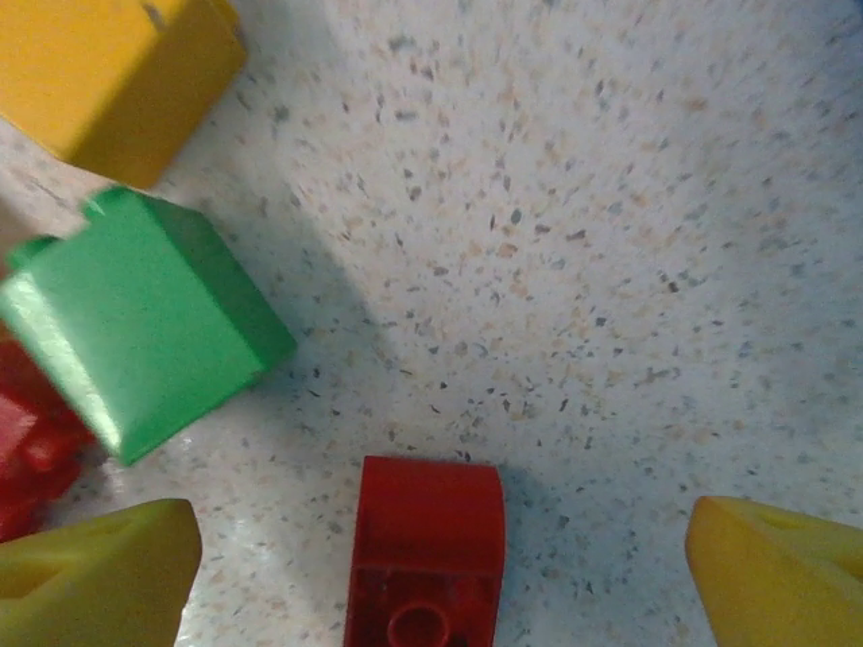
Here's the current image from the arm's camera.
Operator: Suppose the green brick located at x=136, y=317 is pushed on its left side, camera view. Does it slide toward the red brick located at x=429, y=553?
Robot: Yes
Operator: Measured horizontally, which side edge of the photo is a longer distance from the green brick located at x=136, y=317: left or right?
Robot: Right
